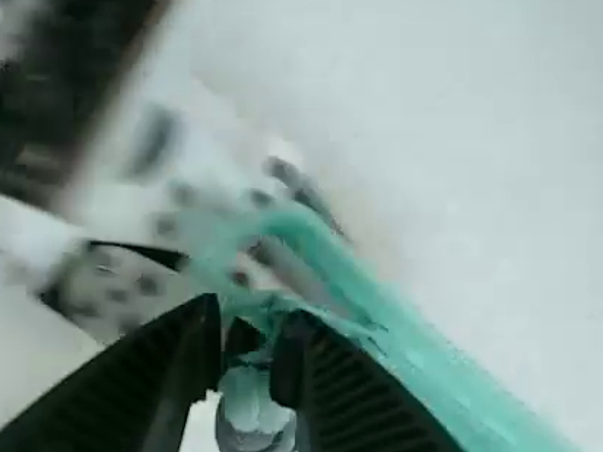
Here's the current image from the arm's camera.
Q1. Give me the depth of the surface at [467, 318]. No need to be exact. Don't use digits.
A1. Thirty-eight centimetres.

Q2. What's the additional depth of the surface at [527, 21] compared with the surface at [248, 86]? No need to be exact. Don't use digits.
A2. Eight centimetres.

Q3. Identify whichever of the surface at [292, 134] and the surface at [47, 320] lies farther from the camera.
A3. The surface at [292, 134].

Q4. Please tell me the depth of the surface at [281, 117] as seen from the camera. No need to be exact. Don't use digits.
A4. Thirty-six centimetres.

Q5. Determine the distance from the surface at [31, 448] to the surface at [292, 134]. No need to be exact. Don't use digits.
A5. Twenty-nine centimetres.

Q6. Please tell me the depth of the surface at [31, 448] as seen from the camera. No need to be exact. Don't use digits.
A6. Eight centimetres.

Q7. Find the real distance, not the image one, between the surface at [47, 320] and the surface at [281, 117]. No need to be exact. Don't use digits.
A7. Sixteen centimetres.

